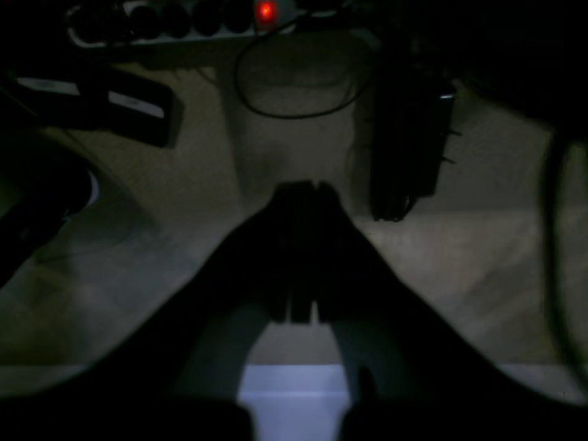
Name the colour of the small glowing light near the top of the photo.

Red

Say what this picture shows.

A dimly lit floor with a power strip, a cable and several dark objects around a black gripper in the foreground.

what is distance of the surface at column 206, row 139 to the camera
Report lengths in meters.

0.644 m

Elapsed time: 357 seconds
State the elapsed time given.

357 seconds

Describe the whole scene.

The view is very dark, looking onto a dull beige surface with a black gripper shape rising from the bottom centre. A power strip with a lit switch and a looping black cable are at the top, with dark objects to the left and a black boxy item on the right. A paler strip runs along the bottom edge.

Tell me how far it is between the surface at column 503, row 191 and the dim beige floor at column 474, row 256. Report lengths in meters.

0.181 m

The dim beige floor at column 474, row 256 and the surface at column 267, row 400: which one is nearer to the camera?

The dim beige floor at column 474, row 256

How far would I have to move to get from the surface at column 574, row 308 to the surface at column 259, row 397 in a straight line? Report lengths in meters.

0.892 m

